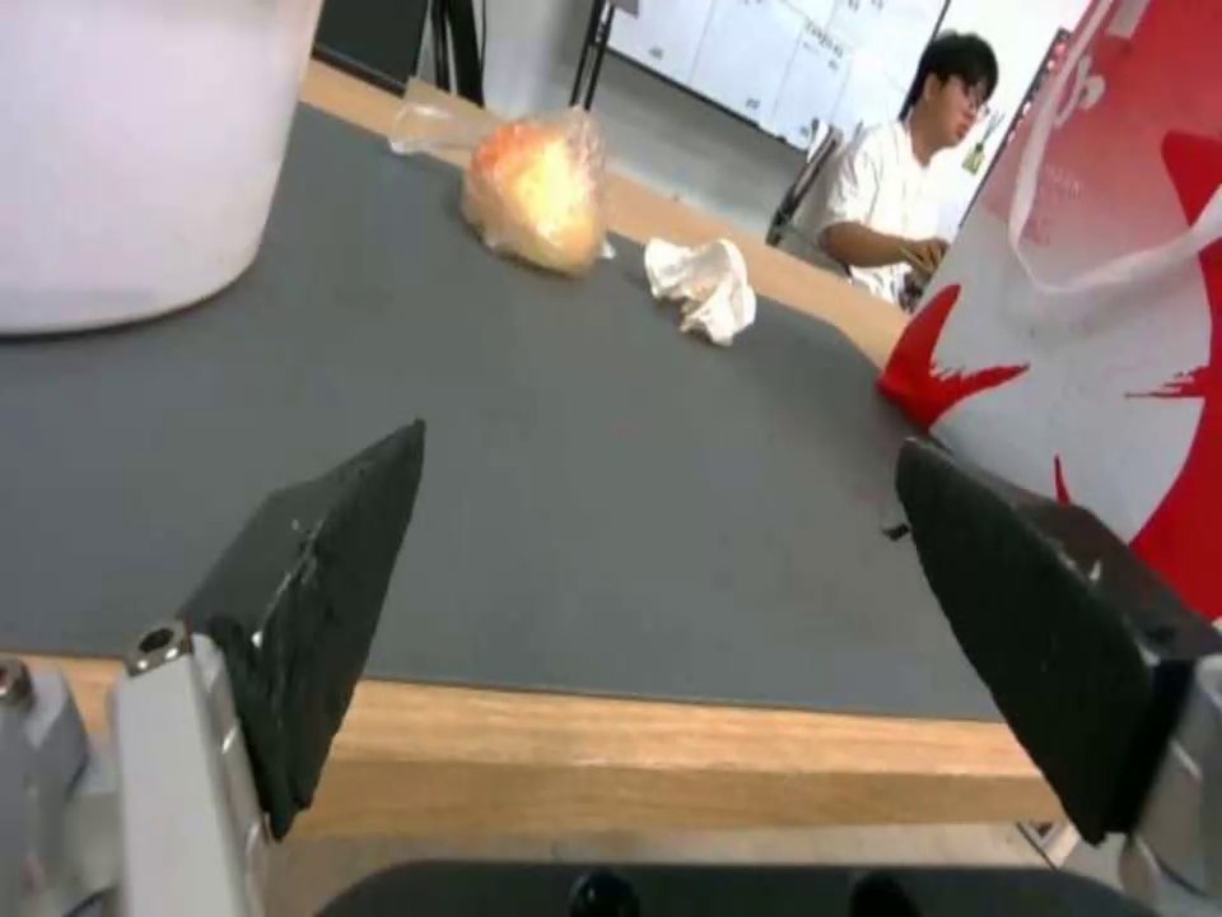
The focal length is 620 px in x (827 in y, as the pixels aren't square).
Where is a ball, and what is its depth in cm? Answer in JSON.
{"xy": [536, 192], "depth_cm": 36.8}
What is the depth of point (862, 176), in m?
2.036
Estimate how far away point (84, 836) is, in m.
0.070
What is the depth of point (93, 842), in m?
0.070
